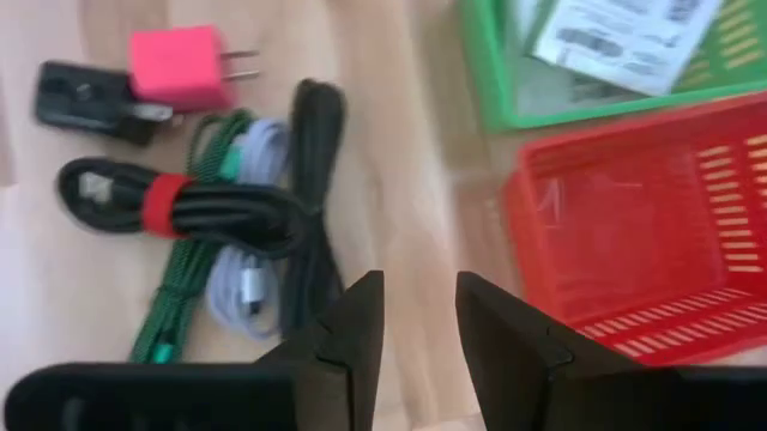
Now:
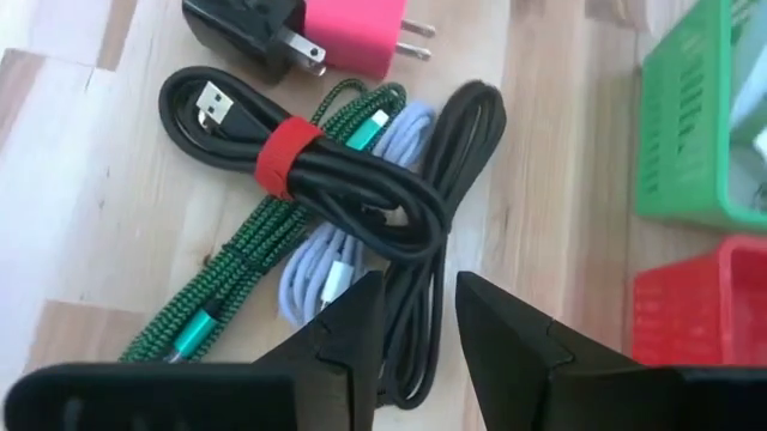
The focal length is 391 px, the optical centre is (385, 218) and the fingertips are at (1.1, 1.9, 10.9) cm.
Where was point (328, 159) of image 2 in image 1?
[198, 200]
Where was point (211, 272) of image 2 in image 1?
[157, 311]
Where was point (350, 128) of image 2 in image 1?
[218, 160]
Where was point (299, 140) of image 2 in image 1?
[168, 194]
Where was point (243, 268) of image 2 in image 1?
[179, 299]
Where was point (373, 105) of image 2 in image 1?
[231, 133]
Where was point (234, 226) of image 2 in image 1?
[160, 271]
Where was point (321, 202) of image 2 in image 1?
[209, 235]
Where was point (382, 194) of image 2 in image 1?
[250, 213]
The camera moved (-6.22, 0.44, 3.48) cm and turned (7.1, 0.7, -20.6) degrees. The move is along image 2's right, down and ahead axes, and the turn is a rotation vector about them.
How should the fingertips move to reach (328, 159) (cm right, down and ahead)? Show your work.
In image 1: (198, 200)
Lens distortion: small
Without the rotation = (198, 200) rotated by (-7.1, -0.7, 20.6) degrees = (204, 182)
Parallax in x = 204 - 328 = -124 px
Pixels from centre = 204 - 385 = -181 px
Depth = (focal length × move right - pixels from centre × move ahead) / parallax = (391 × (-6.22) - (-181) × 3.48) / (-124) = (-2432.02 - (-629.88)) / (-124) = -1802.14 / (-124) = 14.5 cm
Right of the camera = (x - centre x) × depth / focal length = (328 - 385) × 14.5 / 391 = -2.1 cm
Down from the camera = (y - centre y) × depth / focal length = (159 - 218) × 14.5 / 391 = -2.2 cm
Offset = (right, down, depth) - fingertips = (-2.1, -2.2, 14.5) - (1.1, 1.9, 10.9) = (-3.2, -4.1, 3.6) cm
Between the fingers? no
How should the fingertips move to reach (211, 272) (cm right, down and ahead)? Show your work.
In image 1: (157, 311)
Lens distortion: small
Without the rotation = (157, 311) rotated by (-7.1, -0.7, 20.6) degrees = (117, 272)
Parallax in x = 117 - 211 = -94 px
Pixels from centre = 117 - 385 = -268 px
Depth = (focal length × move right - pixels from centre × move ahead) / parallax = (391 × (-6.22) - (-268) × 3.48) / (-94) = (-2432.02 - (-932.64)) / (-94) = -1499.38 / (-94) = 16.0 cm
Right of the camera = (x - centre x) × depth / focal length = (211 - 385) × 16.0 / 391 = -7.1 cm
Down from the camera = (y - centre y) × depth / focal length = (272 - 218) × 16.0 / 391 = 2.2 cm
Offset = (right, down, depth) - fingertips = (-7.1, 2.2, 16.0) - (1.1, 1.9, 10.9) = (-8.2, 0.3, 5.1) cm
Between the fingers? no
